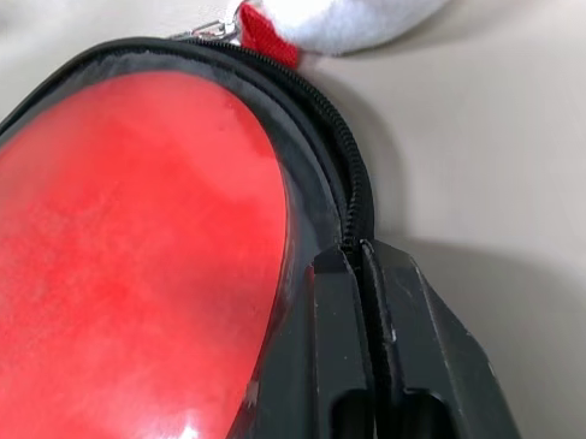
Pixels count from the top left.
What's the distance from my viewpoint to the table tennis paddle at (99, 277), in centimetres? Tell me briefly.
Answer: It's about 12.9cm away.
What's the camera's distance to pixel (300, 238), in centimetres? Tell me briefly.
Answer: That's 10.7cm.
What is the distance between the camera and pixel (348, 386), in centimetres? Tell me briefly.
Answer: About 6.0cm from the camera.
How far back from the lens is pixel (234, 259), in centimetres? Tell me briefly.
Answer: Maybe 11.2cm.
Is pixel (220, 120) farther from the camera than pixel (190, 351), or is it the other way around? Tell me briefly.
Answer: Pixel (220, 120) is further.
what is distance of pixel (516, 189) to the camera
I need it in centimetres. Tell me briefly.
Answer: Roughly 10.6cm.
Report the depth value at pixel (105, 308). I need it in centimetres. Tell me briefly.
Answer: Roughly 12.4cm from the viewpoint.
